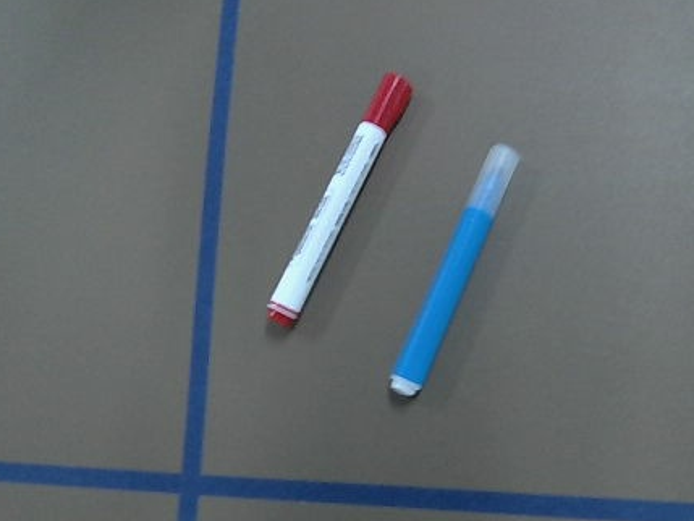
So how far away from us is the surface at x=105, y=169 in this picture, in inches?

Maybe 16.9 inches.

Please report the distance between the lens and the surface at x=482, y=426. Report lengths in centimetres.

Depth: 34.6 centimetres.

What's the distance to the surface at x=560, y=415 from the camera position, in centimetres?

I'd say 34.0 centimetres.

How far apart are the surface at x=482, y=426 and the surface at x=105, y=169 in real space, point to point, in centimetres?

Straight line: 25.1 centimetres.

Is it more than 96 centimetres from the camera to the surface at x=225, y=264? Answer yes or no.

no

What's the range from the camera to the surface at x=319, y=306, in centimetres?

Depth: 38.1 centimetres.

